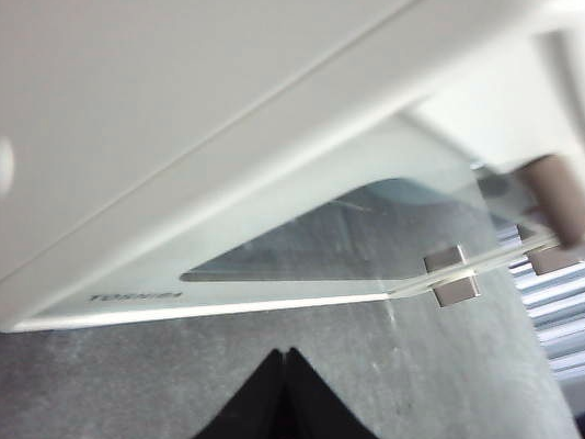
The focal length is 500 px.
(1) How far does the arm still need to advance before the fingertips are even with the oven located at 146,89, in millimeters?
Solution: 19 millimeters
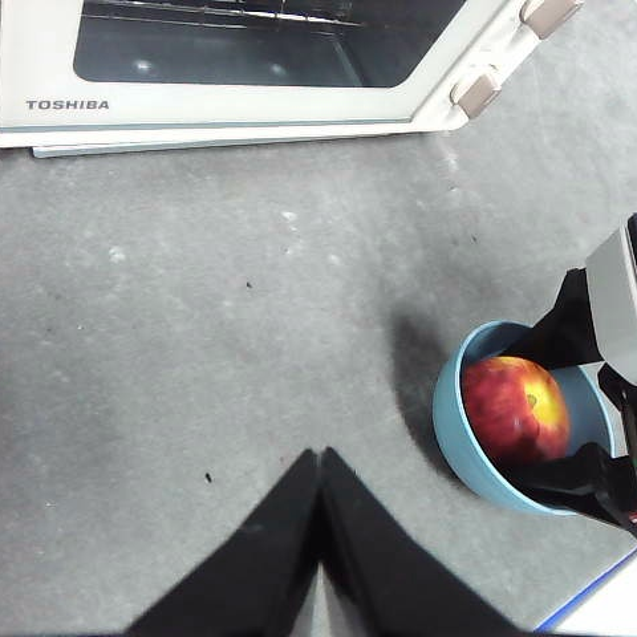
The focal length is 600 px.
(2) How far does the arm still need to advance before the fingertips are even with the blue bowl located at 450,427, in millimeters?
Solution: 199 millimeters
